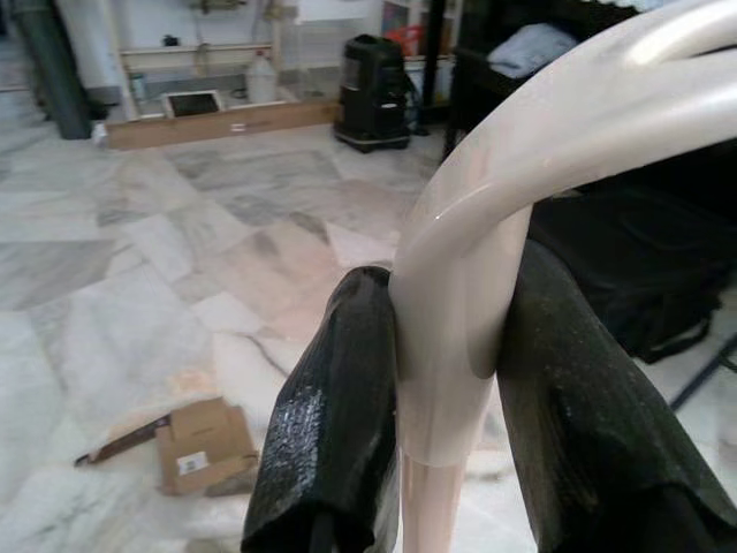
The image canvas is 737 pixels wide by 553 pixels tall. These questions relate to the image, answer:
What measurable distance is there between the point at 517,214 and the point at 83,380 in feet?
3.595

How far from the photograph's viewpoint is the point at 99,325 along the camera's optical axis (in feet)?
3.500

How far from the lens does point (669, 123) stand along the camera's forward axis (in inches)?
2.86

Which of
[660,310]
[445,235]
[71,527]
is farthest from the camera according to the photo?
[660,310]

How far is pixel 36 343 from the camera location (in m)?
1.014

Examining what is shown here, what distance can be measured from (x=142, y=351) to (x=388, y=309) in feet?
3.534

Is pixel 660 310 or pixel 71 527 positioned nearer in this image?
pixel 71 527

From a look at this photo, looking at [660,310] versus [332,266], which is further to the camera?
[332,266]

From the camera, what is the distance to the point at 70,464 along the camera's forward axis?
82.0 centimetres

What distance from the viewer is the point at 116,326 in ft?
3.500

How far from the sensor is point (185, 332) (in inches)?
42.02

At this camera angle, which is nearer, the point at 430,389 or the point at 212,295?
the point at 430,389

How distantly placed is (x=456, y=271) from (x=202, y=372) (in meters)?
1.006

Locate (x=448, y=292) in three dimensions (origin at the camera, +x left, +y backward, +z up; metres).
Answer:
(-0.012, -0.071, -0.003)

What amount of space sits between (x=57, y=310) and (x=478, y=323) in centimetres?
128.0

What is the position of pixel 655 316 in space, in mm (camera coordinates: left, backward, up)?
(-606, -978, -94)

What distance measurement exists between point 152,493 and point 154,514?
0.036 meters

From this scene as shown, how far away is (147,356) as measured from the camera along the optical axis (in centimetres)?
100.4

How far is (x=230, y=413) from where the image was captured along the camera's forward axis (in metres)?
0.887

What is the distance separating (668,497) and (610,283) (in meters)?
0.944

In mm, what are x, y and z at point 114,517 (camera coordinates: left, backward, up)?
(423, -763, -407)

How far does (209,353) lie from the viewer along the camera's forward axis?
102.3 centimetres

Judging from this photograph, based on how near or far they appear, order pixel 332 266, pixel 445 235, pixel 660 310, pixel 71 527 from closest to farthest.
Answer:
pixel 445 235 → pixel 71 527 → pixel 660 310 → pixel 332 266
